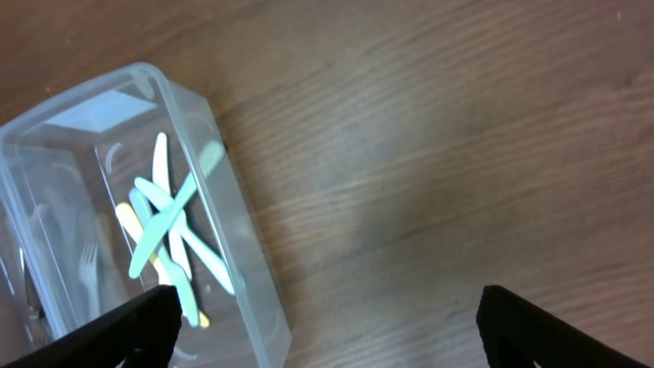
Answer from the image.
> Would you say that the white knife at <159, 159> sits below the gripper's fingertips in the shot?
No.
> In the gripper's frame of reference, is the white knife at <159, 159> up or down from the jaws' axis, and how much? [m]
The up/down move of the end effector in its own frame that lines it up with the white knife at <159, 159> is 0.061 metres down.
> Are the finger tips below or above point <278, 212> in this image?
The finger tips appear below point <278, 212> in the image.
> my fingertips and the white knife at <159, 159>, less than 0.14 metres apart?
no
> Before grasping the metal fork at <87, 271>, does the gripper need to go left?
yes
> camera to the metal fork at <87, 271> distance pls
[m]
Relative to the camera, the metal fork at <87, 271> sits at a depth of 0.375 metres.
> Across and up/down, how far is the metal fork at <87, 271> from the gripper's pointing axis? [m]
The sideways and vertical offset from the gripper's axis to the metal fork at <87, 271> is 0.272 metres left and 0.177 metres down.
